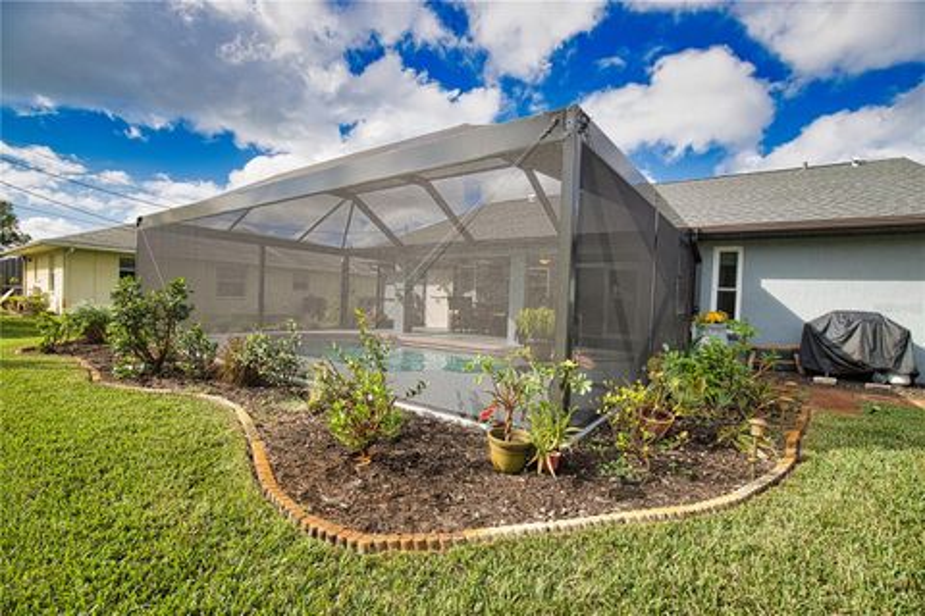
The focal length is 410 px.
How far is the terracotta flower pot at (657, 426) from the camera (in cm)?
360.7
